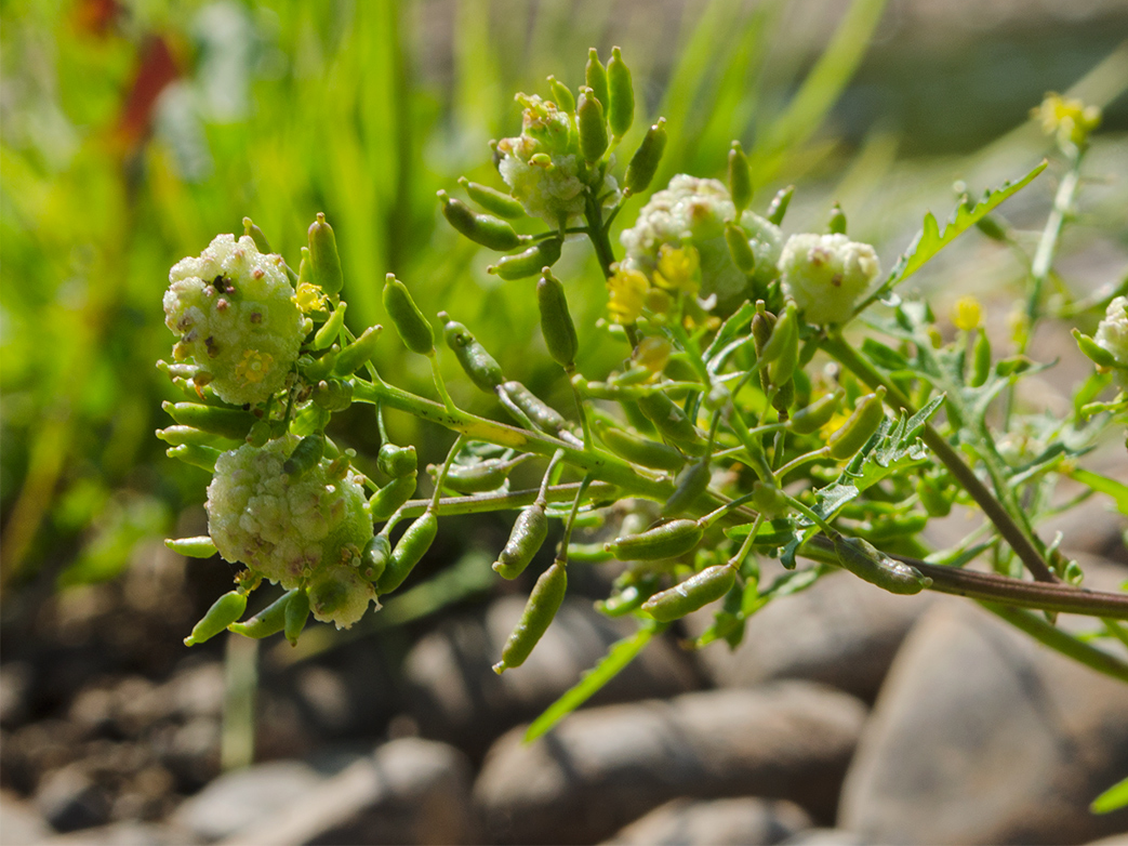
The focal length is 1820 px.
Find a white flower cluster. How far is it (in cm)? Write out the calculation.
Position in the image: (293, 527)
Endpoints: (220, 457), (370, 599)
Apparent size = √((370 - 220)² + (599 - 457)²) = 207 px
Real size ≈ 1.3 cm
Distance = focal length × real size / apparent size = 1820 × 1.3 / 207 = 11.4 cm
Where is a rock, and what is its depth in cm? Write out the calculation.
Position in the image: (668, 759)
Endpoints: (474, 798), (863, 721)
Apparent size = √((863 - 474)² + (798 - 721)²) = 397 px
Real size ≈ 5.8 cm
Distance = focal length × real size / apparent size = 1820 × 5.8 / 397 = 26.6 cm
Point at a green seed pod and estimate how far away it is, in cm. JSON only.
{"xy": [534, 617], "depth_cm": 12.1}
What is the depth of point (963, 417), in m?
0.151
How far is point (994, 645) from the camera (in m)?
0.258
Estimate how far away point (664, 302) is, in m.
0.121
